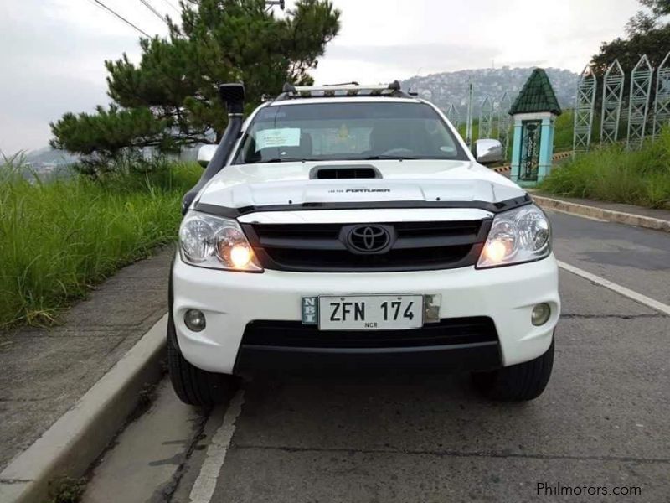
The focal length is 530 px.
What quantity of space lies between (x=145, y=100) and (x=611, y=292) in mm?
8964

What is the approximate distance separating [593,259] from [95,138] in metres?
7.43

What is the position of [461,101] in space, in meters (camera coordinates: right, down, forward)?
(8.89, -10.55, 37.25)

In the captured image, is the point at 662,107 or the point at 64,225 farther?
the point at 662,107

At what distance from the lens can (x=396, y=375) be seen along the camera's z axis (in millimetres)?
2131

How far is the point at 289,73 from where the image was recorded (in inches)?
447

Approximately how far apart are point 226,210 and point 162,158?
7.80 metres

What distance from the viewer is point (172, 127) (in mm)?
10148

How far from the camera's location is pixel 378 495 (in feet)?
6.83

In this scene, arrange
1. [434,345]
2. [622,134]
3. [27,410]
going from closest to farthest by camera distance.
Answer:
[434,345] < [27,410] < [622,134]

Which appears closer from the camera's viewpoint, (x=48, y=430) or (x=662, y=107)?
(x=48, y=430)

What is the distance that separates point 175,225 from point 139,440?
5072 mm

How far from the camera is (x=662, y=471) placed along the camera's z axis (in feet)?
7.15

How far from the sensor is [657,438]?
7.97ft

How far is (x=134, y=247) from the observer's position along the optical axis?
19.5ft

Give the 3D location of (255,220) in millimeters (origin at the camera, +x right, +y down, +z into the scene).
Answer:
(-324, -125, 2160)

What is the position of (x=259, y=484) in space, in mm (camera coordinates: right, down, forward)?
(-310, 952, 2162)

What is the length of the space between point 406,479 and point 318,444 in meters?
0.46

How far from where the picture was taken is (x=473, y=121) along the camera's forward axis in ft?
123

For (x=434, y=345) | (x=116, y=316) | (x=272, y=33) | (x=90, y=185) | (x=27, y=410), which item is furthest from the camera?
(x=272, y=33)

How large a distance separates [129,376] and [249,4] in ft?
36.4

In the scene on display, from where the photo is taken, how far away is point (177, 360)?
2477 mm

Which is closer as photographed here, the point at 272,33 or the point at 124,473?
the point at 124,473
